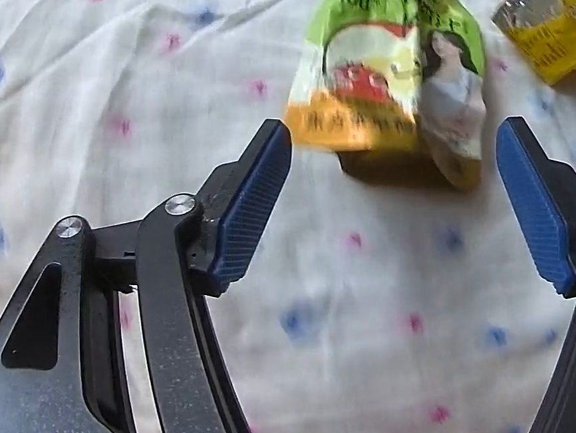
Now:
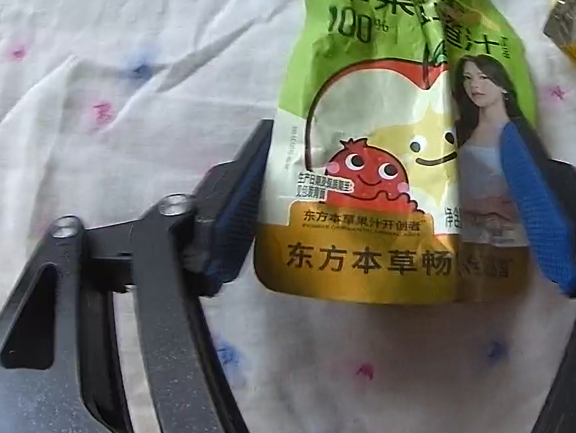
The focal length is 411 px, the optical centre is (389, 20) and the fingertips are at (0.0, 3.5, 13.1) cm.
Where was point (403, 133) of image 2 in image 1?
[386, 60]
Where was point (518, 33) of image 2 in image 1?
[475, 20]
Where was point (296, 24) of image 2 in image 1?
out of view
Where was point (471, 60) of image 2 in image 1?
[438, 32]
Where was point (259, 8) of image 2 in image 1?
out of view
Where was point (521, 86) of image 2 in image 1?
[475, 53]
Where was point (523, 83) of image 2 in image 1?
[476, 52]
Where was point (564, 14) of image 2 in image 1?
[509, 12]
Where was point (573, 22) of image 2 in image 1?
[516, 18]
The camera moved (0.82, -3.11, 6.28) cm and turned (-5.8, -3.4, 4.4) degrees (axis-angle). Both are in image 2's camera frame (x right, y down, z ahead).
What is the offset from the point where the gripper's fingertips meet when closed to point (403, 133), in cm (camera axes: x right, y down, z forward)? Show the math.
Same point in image 1: (386, 60)
Lens distortion: small
With the camera's turn undone = (386, 60) rotated by (5.8, 3.4, -4.4) degrees = (412, 18)
Disparity in y = 18 − 133 = -115 px
Pixels from centre = 18 − 20 = -2 px
Depth = (focal length × move down − pixels from centre × move ahead) / disparity = (411 × (-3.11) − (-2) × 6.28) / (-115) = (-1278.21 − (-12.56)) / (-115) = -1265.65 / (-115) = 11.0 cm
Right of the camera = (x − centre x) × depth / focal length = (403 − 389) × 11.0 / 411 = 0.4 cm
Down from the camera = (y − centre y) × depth / focal length = (133 − 20) × 11.0 / 411 = 3.0 cm
Offset = (right, down, depth) − fingertips = (0.4, 3.0, 11.0) − (0.0, 3.5, 13.1) = (0.4, -0.5, -2.1) cm
Would closing now pinch that exact spot? yes
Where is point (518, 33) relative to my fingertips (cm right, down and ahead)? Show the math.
Same point in image 1: (475, 20)
Lens distortion: small
With the camera's turn undone = (475, 20) rotated by (5.8, 3.4, -4.4) degrees = (500, -30)
Disparity in y = -30 − 33 = -63 px
Pixels from centre = -30 − 20 = -50 px
Depth = (focal length × move down − pixels from centre × move ahead) / disparity = (411 × (-3.11) − (-50) × 6.28) / (-63) = (-1278.21 − (-314)) / (-63) = -964.21 / (-63) = 15.3 cm
Right of the camera ≈ 5.0 cm
Down from the camera ≈ 0.5 cm
Offset = (right, down, depth) − fingertips = (5.0, 0.5, 15.3) − (0.0, 3.5, 13.1) = (5.0, -3.0, 2.2) cm
Would closing now pinch that exact spot? no
